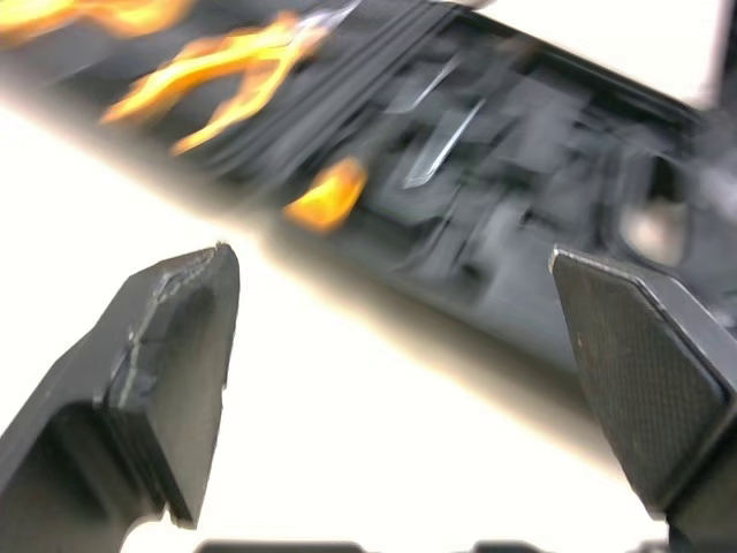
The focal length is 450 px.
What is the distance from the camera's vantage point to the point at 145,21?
237mm

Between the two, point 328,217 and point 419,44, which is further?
point 419,44

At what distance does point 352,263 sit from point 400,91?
4.40 inches

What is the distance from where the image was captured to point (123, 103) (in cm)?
20.8

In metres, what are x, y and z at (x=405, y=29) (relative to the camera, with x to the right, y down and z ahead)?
(0.022, -0.151, 0.277)

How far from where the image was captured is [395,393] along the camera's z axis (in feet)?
0.523

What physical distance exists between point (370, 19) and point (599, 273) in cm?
25.3

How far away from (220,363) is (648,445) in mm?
73

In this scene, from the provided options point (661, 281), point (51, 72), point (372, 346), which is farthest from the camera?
point (51, 72)

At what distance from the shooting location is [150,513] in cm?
6.6

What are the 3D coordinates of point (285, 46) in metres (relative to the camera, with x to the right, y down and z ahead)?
(-0.046, -0.123, 0.242)

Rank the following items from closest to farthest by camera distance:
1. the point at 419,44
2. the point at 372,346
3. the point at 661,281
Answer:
the point at 661,281
the point at 372,346
the point at 419,44

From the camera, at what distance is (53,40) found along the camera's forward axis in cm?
22.5

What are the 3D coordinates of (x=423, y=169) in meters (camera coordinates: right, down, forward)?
(0.025, -0.049, 0.209)

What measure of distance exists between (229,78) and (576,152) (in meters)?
0.186

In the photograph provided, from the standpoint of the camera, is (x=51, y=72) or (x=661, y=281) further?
(x=51, y=72)

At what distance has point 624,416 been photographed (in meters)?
0.076

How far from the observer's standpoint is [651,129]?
0.274 m

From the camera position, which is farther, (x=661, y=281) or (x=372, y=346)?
(x=372, y=346)

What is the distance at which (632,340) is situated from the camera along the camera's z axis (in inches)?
2.81

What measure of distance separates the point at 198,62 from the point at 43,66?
2.83 inches

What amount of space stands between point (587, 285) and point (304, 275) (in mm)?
114

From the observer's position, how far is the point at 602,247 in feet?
0.669
